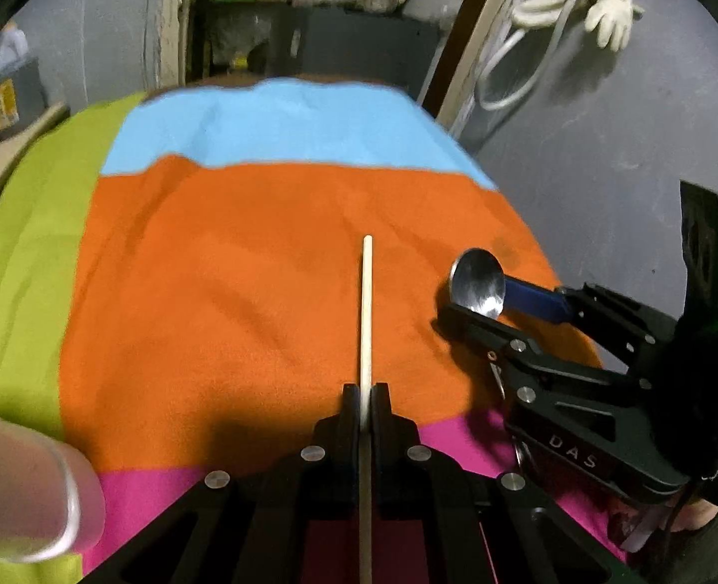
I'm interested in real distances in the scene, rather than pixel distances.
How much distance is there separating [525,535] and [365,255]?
151 mm

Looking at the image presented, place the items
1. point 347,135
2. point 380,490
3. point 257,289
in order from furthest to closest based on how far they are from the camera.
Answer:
point 347,135 → point 257,289 → point 380,490

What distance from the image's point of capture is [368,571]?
0.079 meters

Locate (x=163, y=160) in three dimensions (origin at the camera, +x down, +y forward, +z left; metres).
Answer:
(-0.096, 0.171, 0.138)

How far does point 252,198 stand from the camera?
0.182m

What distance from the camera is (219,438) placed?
105mm

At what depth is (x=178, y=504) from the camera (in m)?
0.050

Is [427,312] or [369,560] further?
[427,312]

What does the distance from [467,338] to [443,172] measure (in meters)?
0.173

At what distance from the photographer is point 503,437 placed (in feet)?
0.432

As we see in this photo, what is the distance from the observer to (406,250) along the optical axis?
192 mm

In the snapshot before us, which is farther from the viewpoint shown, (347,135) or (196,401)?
(347,135)

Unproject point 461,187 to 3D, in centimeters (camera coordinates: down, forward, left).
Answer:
(-9.3, 24.8, -8.9)

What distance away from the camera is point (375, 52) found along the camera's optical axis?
32.02 inches

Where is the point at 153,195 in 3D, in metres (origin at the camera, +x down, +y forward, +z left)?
(-0.063, 0.156, 0.130)

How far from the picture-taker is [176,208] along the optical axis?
0.523 ft

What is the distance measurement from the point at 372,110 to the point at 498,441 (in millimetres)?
318

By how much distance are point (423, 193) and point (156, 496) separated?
25.3 centimetres

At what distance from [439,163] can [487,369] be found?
192 mm

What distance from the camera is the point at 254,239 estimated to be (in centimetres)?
16.5

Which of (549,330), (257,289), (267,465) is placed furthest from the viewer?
(549,330)

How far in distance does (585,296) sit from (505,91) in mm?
808

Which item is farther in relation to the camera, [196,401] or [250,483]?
[196,401]
